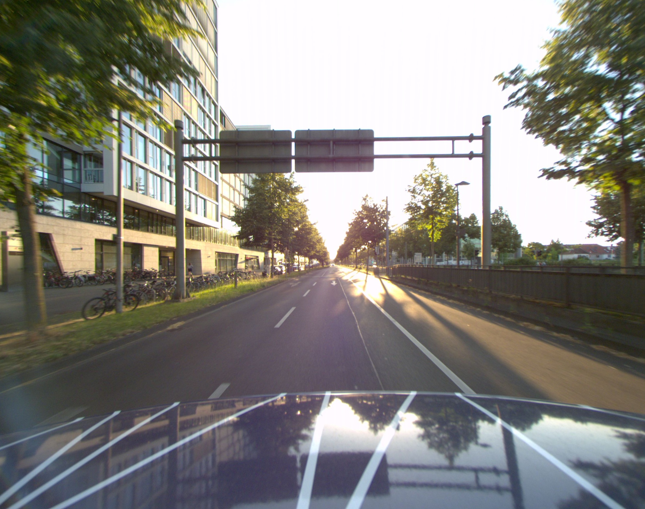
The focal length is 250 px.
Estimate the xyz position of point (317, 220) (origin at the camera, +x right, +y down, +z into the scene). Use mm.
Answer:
(-845, -5844, 43848)

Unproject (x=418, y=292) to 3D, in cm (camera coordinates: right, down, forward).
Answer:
(513, 203, 1319)

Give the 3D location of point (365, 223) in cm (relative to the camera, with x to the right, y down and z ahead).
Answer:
(594, -416, 3488)

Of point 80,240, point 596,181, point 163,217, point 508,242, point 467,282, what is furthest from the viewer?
point 508,242

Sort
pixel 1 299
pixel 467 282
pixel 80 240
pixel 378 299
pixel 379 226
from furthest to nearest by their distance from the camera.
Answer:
pixel 379 226 → pixel 80 240 → pixel 1 299 → pixel 378 299 → pixel 467 282

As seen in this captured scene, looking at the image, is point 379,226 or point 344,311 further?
point 379,226

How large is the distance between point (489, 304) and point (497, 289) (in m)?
0.85

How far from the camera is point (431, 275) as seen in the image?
13511mm

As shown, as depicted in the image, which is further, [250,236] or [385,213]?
[385,213]

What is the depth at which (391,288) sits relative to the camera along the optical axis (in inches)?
618

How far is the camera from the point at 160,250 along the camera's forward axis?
31.5 meters

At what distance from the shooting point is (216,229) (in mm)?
42065

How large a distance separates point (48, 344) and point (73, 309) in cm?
722

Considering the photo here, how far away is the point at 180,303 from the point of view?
10.2 metres

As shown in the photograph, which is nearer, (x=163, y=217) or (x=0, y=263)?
(x=0, y=263)

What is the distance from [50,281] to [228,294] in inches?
509

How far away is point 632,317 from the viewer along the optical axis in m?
4.27

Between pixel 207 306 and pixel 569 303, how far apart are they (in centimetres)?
1089

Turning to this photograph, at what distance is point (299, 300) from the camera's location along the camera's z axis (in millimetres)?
11460

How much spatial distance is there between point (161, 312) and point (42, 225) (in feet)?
52.2

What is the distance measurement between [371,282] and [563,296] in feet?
48.1

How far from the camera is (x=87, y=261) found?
65.3ft

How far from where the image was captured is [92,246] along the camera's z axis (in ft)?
66.9
